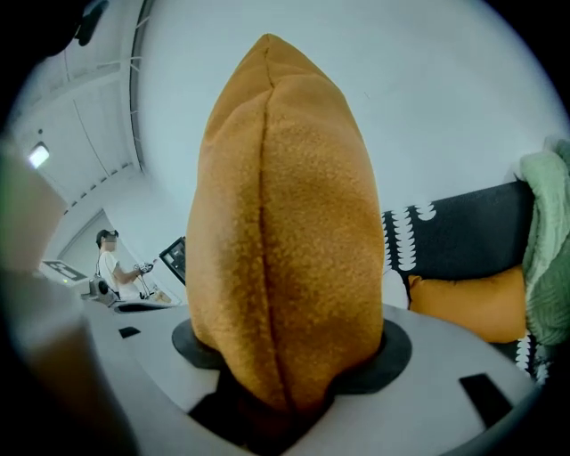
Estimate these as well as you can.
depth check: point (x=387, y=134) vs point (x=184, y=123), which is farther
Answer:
point (x=184, y=123)
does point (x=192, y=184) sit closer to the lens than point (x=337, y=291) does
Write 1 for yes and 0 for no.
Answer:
0
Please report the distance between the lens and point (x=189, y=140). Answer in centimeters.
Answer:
approx. 61.7 cm
